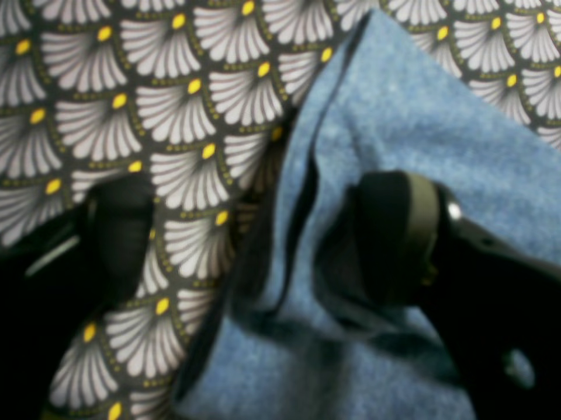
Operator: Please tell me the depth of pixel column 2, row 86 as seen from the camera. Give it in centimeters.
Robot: Close to 10.7 cm.
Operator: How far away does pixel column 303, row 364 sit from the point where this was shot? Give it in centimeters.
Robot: Maybe 10.1 cm.
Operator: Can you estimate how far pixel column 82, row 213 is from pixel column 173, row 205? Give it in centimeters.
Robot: Around 4.8 cm, point to point.
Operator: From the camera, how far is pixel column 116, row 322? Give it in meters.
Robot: Approximately 0.110 m.
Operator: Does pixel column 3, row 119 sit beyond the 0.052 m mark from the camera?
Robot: yes
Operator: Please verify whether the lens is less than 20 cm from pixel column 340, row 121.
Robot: yes
